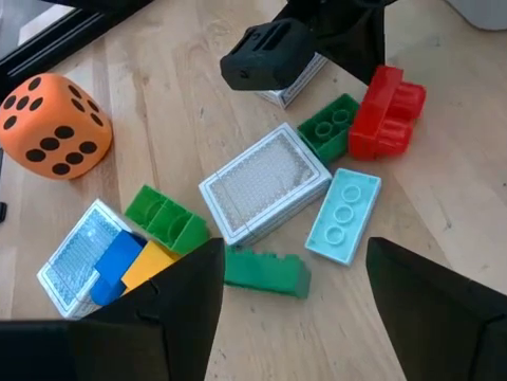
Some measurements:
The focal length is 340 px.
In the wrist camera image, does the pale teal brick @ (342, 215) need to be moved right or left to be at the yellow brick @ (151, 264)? left
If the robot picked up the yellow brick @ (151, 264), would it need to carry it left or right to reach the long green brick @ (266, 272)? right
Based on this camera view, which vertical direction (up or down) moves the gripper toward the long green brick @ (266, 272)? down
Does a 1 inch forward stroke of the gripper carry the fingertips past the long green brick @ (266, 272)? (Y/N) N
